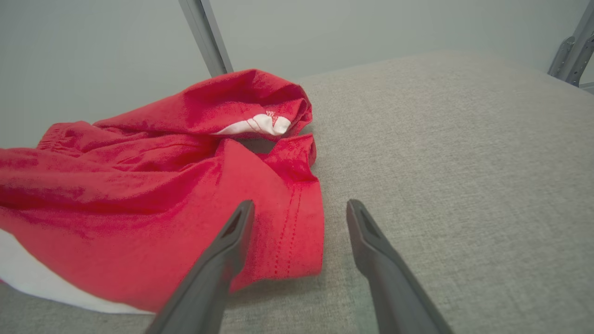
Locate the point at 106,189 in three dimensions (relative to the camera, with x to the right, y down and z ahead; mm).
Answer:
(-126, 3, 149)

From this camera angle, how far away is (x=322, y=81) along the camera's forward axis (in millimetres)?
308

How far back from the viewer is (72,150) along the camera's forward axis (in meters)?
0.201

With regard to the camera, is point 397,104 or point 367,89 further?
point 367,89

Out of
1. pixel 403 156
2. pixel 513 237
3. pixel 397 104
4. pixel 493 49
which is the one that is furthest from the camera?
pixel 493 49

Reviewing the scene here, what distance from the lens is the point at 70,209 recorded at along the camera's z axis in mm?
153

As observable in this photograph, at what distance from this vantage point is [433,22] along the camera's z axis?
547 mm

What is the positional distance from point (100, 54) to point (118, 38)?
2.78 inches

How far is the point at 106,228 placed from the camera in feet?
0.483

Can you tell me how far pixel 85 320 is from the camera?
0.411 ft

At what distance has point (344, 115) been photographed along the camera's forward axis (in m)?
0.227

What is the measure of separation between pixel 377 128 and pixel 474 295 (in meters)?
0.143

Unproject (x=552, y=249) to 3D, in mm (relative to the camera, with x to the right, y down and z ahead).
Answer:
(134, 34, 113)

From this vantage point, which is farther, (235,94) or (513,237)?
(235,94)

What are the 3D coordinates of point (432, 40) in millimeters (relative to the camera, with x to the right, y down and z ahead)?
(350, -374, 574)

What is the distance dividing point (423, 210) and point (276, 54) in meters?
0.590

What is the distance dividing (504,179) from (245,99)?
19.5 centimetres

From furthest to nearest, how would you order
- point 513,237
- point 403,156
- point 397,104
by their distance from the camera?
1. point 397,104
2. point 403,156
3. point 513,237

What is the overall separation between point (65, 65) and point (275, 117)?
748mm

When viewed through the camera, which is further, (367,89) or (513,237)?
(367,89)

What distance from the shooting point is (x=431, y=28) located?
557mm

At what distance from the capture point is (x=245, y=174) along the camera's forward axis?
5.62 inches

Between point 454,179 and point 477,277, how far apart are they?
0.220ft
